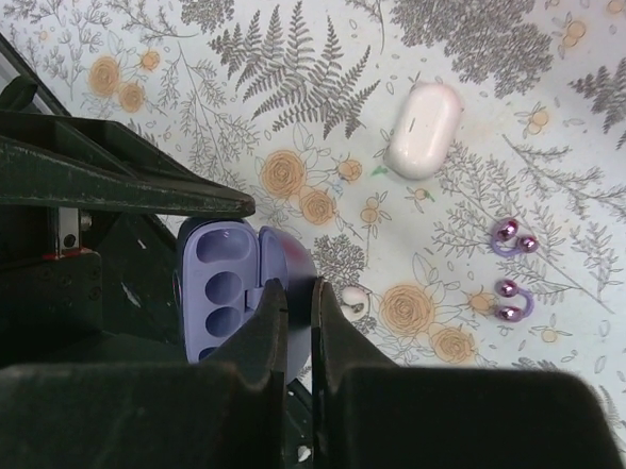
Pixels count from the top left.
[request] Distance from camera to the spot at (185,85) minus distance to the spot at (582,401): what is it in cm? No need to be exact.
[reply] 34 centimeters
[request] Please compute the straight-line distance between the spot at (315,244) and the spot at (320,16). [cm] No need to be exact.
[reply] 18 centimeters
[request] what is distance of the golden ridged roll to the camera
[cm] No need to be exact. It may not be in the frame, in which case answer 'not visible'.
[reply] not visible
